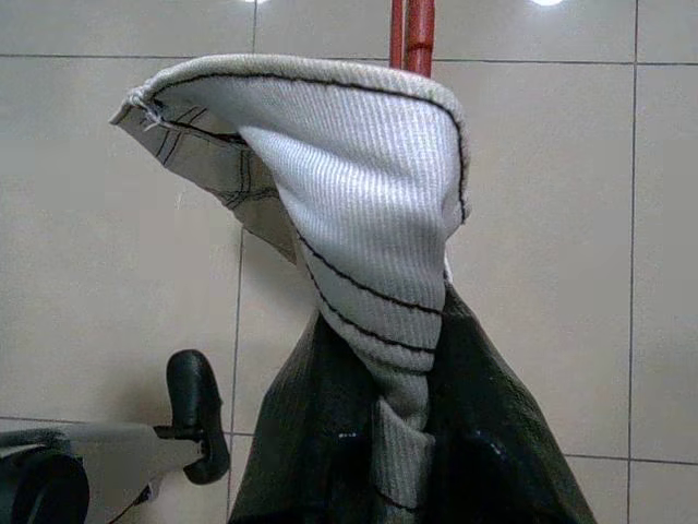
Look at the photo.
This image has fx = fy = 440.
Operator: Which has more distance from the camera: the bunched fabric near column 360, row 207 or pixel column 573, row 173?
Robot: pixel column 573, row 173
Operator: What distance is there between pixel column 653, row 20 and the bunched fabric near column 360, row 207?
Robot: roughly 0.824 m
Operator: For the log: distance between pixel column 260, row 76 and pixel column 385, row 451?
Robot: roughly 0.056 m
Operator: How far is pixel column 632, row 223 from me, looking through this camera?
Robot: roughly 0.654 m
Operator: How far off is pixel column 653, row 20 from whoever took this picture?
Robot: roughly 0.654 m
Operator: How far from the camera would you say pixel column 695, row 58 is?
Robot: roughly 0.650 m
